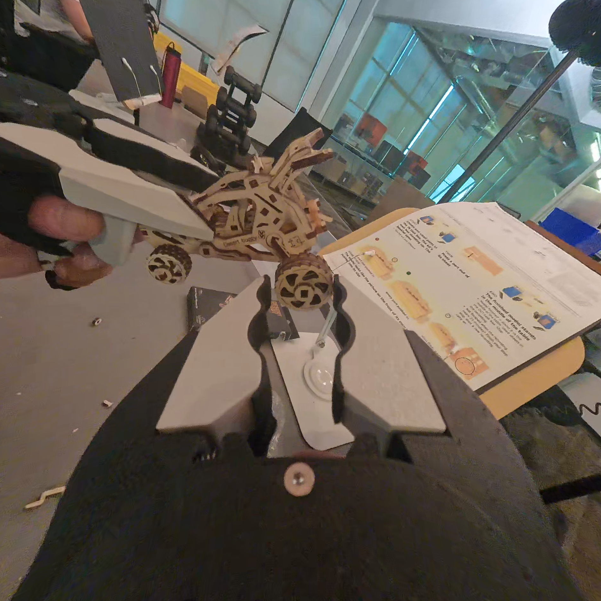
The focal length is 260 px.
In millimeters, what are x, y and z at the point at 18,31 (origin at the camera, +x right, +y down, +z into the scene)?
(-1425, -1361, 1314)

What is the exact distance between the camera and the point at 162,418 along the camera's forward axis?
0.064 metres

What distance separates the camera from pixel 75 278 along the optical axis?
17.8cm

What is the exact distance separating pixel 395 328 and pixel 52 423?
0.343 m

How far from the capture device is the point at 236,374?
0.248ft

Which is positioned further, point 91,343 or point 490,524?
point 91,343

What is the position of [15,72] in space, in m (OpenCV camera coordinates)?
(-1.531, -1.226, 1.393)

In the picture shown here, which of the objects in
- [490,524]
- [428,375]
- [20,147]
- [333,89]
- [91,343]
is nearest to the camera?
[490,524]

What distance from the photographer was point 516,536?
4.5 centimetres

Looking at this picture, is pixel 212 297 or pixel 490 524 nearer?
pixel 490 524

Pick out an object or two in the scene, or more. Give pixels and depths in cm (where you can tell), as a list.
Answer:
- model [248,221]: 13.5 cm
- black kit box [208,307]
- grey table [62,376]: 28.6 cm

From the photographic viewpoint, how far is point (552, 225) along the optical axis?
126.5 cm

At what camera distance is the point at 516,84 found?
3.447 m

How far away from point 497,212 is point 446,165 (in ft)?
17.310

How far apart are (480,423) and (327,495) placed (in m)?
0.043

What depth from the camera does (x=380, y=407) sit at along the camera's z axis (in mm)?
67

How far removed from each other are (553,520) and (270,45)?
6.161 meters

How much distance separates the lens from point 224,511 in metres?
0.045
